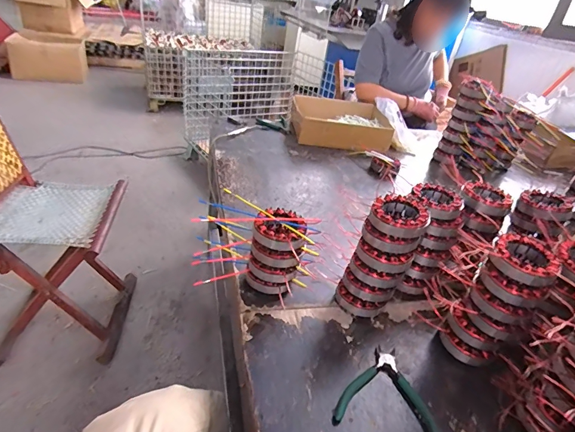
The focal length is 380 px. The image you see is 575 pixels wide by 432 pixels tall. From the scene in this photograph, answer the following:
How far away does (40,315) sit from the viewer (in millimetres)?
1192

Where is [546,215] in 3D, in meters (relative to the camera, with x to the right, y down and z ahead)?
(0.448, -0.002, 0.660)

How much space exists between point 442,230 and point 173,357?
89.9 centimetres

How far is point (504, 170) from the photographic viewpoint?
1284 mm

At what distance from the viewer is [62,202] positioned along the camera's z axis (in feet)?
3.634

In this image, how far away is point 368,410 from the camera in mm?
503

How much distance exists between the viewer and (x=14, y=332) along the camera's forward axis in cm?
109.2

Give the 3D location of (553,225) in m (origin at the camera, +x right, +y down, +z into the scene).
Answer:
(0.468, 0.017, 0.670)

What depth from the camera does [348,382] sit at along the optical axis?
527mm

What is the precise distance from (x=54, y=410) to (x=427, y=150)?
1375 mm

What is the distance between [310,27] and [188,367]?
236.3cm

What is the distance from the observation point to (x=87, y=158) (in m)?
2.231

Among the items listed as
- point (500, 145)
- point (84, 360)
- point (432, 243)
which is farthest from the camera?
point (500, 145)

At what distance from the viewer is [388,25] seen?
1.501 meters

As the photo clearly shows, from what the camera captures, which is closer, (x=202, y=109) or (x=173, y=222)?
(x=173, y=222)

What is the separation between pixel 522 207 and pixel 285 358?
50.1 centimetres

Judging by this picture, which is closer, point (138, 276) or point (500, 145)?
point (500, 145)

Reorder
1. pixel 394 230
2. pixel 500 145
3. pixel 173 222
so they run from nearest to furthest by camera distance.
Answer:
pixel 394 230, pixel 500 145, pixel 173 222

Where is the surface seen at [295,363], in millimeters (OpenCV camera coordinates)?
(11, 209, 542)

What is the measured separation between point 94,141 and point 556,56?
2.744 meters

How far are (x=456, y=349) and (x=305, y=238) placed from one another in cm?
29.0

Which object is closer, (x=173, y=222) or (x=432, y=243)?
(x=432, y=243)

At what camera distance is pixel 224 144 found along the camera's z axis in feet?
3.761
